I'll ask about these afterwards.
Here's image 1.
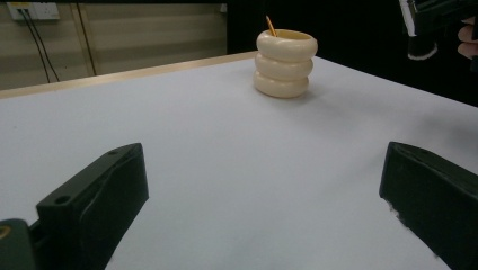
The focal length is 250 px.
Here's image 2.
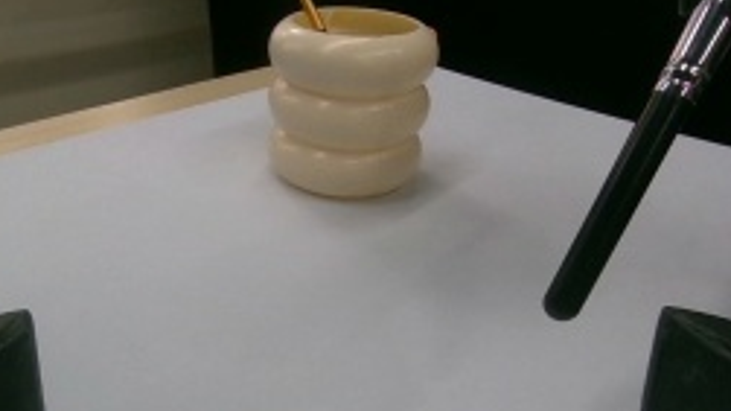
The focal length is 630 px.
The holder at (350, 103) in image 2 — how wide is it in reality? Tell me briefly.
Just about 9.5 centimeters.
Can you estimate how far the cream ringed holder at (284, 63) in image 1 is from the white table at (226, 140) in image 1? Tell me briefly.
roughly 17.3 centimeters
